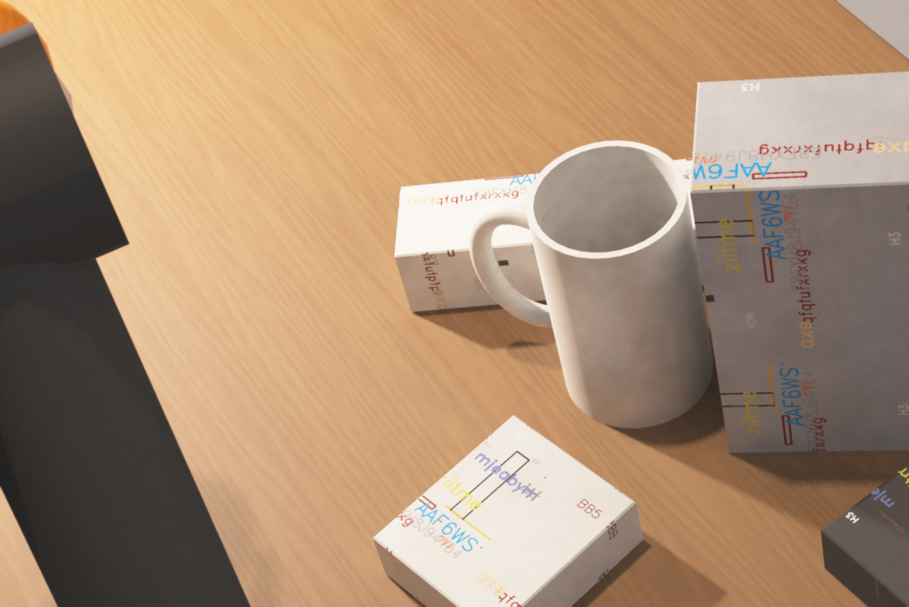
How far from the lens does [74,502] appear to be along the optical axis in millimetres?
576

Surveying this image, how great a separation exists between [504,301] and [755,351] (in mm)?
132

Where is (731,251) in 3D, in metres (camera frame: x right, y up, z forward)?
(0.106, 0.020, 0.824)

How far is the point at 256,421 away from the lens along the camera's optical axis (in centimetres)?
98.1

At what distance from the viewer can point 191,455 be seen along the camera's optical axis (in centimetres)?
97.6

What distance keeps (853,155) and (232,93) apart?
16.95 inches

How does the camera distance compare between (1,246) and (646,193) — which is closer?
(1,246)

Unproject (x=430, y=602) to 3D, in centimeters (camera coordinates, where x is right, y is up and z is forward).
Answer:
(-1.0, -12.3, 88.7)

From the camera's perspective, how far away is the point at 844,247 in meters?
0.815

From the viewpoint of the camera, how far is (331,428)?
0.970 meters

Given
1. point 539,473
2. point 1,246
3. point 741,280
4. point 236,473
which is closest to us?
point 1,246

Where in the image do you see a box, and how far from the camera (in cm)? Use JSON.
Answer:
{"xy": [510, 528], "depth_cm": 88.2}

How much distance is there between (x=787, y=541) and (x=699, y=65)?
293 mm

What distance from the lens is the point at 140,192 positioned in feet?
3.600

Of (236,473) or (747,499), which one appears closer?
(747,499)

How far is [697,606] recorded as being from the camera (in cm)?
87.3

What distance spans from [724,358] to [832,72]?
0.803 feet

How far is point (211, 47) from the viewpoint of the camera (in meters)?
1.162
